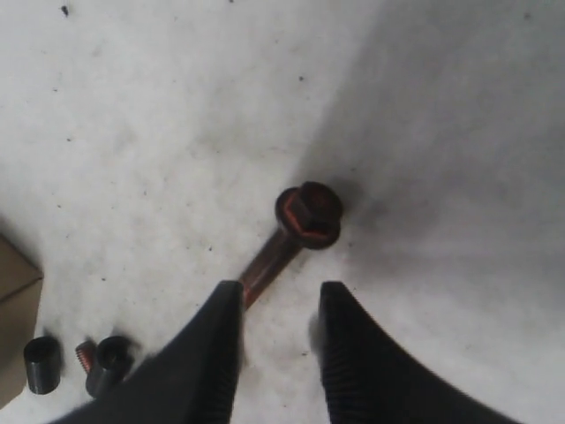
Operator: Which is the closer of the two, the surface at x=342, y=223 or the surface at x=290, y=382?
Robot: The surface at x=342, y=223.
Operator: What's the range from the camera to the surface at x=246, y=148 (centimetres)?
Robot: Roughly 13.7 centimetres.
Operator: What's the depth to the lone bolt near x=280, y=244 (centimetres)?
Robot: Roughly 13.8 centimetres.
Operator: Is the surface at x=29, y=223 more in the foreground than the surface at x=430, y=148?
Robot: No.
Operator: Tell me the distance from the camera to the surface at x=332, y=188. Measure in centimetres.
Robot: Roughly 12.7 centimetres.
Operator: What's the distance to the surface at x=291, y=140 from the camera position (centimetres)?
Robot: Roughly 12.8 centimetres.
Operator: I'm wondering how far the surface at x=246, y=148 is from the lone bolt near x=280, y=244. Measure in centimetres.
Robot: Roughly 3.2 centimetres.
